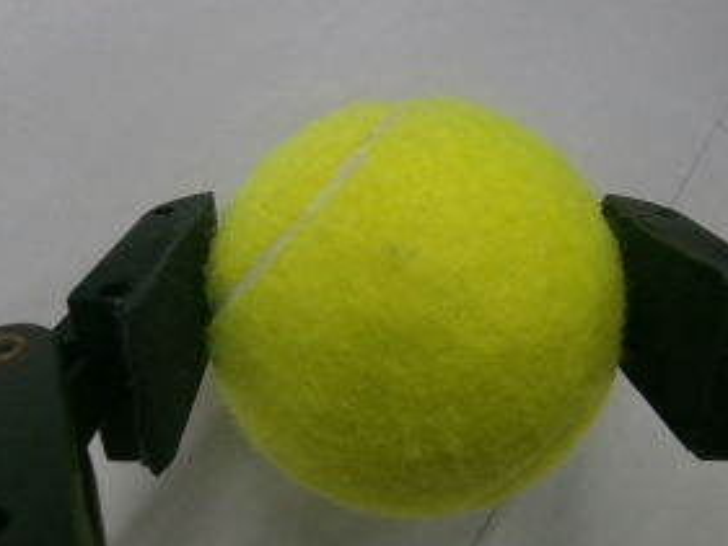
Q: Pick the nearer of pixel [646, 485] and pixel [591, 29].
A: pixel [646, 485]
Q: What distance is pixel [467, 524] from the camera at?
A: about 11.3 cm
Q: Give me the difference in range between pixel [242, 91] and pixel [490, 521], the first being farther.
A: about 2.7 cm
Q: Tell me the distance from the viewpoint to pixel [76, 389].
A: about 7.3 cm
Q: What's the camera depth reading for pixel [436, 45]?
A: about 15.7 cm
